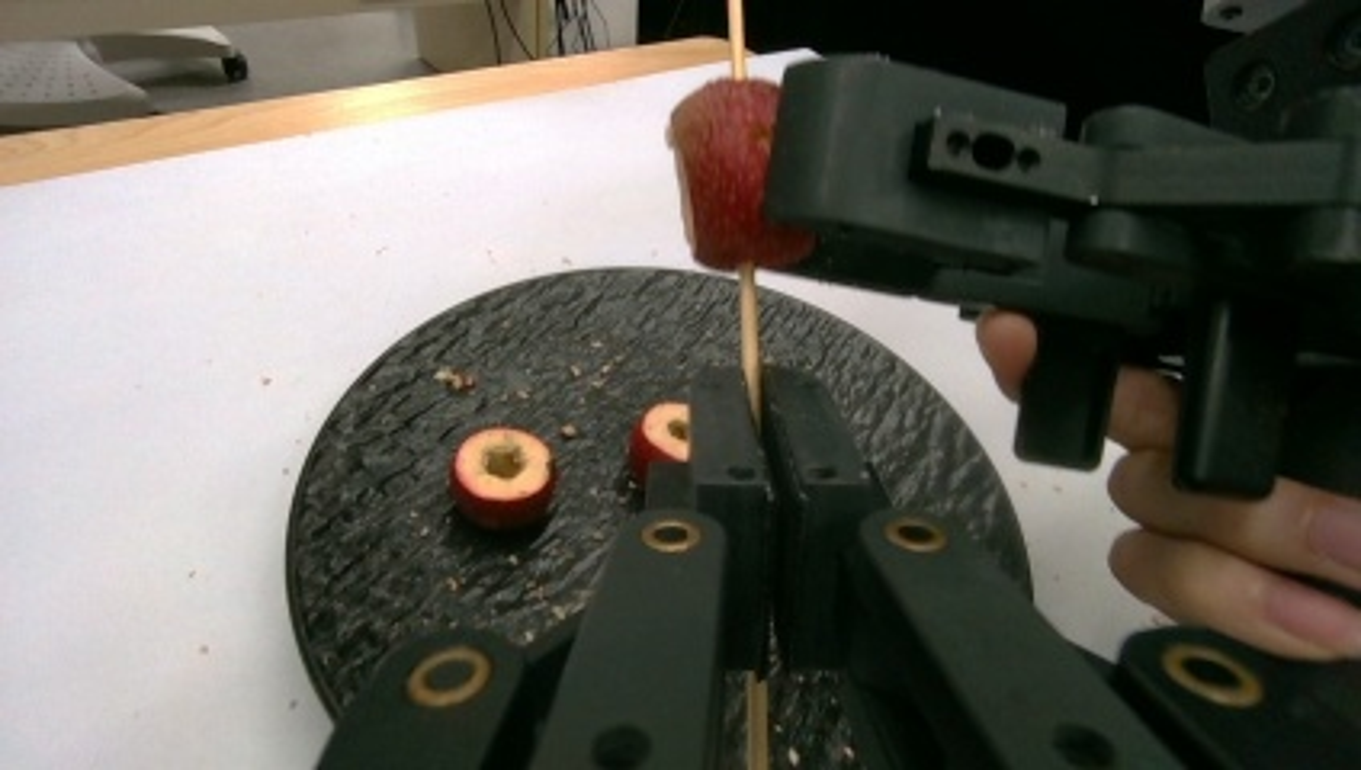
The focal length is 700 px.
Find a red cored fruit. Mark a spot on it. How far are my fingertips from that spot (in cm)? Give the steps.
Where the fingertips would meet: at (740, 431), depth ≈ 11.4 cm
Red cored fruit: at (502, 473), depth ≈ 19.9 cm
Forward = object depth - fingertip depth = 19.9 - 11.4 = 8.5 cm
Right of the fingertips ≈ -6.1 cm
Down from the fingertips ≈ 1.8 cm
Distance = √(forward² + right² + down²) = √(8.5² + (-6.1)² + 1.8²) = 10.6 cm
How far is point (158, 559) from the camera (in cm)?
18.9
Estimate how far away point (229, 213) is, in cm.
30.5
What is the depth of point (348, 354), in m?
0.25
